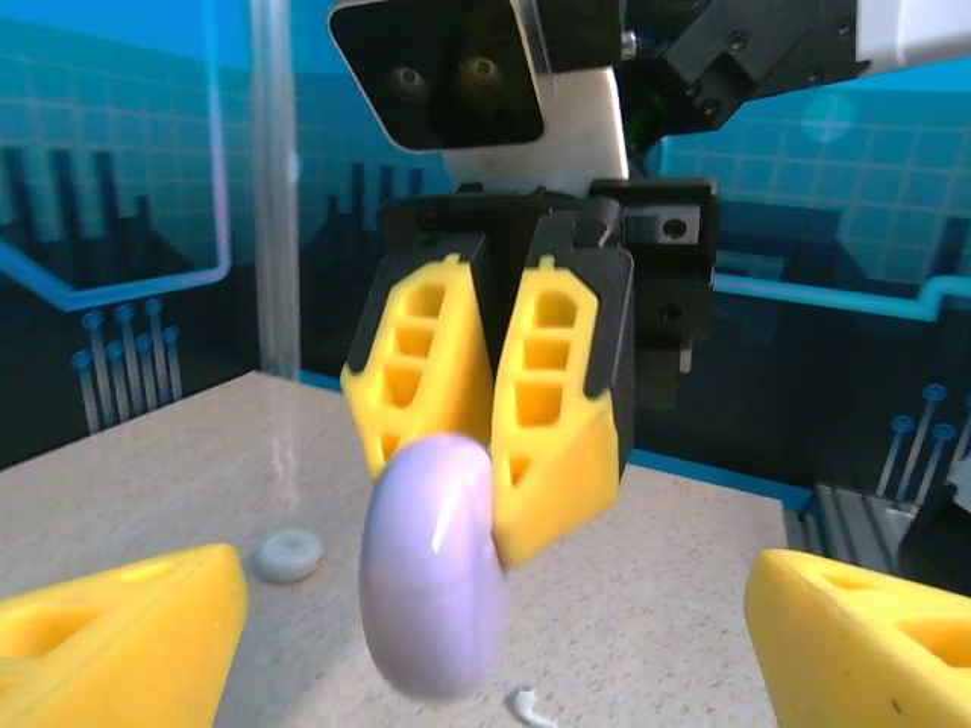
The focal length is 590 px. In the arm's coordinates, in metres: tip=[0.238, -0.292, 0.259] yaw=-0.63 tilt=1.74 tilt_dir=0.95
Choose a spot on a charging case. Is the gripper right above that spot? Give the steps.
Charging case: pixel (433, 569)
Going straight down, the gripper lands at: (487, 647)
Error right in the image: about -0.009 m
Error up in the image: about 0.002 m
Image right, in the arm's axes = (cos(yaw), sin(yaw)) = (cos(-0.63), sin(-0.63)) = (0.808, -0.589)
Image up, in the arm's axes = (-sin(yaw), cos(yaw)) = (0.589, 0.808)
Move = error right * image right + error up * image up = -0.009 * (0.808, -0.589) + 0.002 * (0.589, 0.808) = (-0.006, 0.007) m
Target = tip + move = (0.238, -0.292) + (-0.006, 0.007) = (0.232, -0.285) m
Distance to move = sqrt((-0.006)^2 + 0.007^2) = 0.009 m
Lined up (within 0.02 m)? 0.009 < 0.02, so yes
